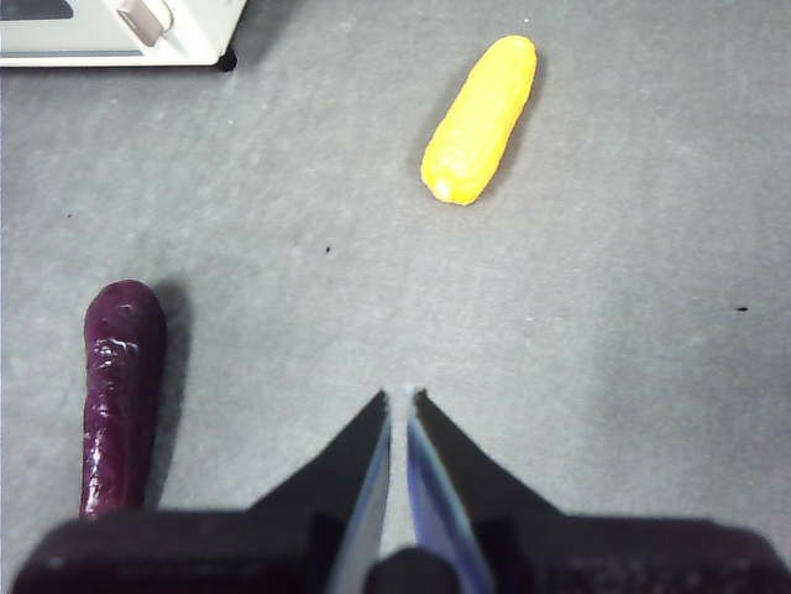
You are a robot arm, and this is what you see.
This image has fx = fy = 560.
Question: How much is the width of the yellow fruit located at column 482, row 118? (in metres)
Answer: 0.042 metres

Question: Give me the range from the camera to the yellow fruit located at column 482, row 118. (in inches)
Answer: 13.4 inches

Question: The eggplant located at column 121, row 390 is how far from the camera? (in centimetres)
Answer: 31.4 centimetres

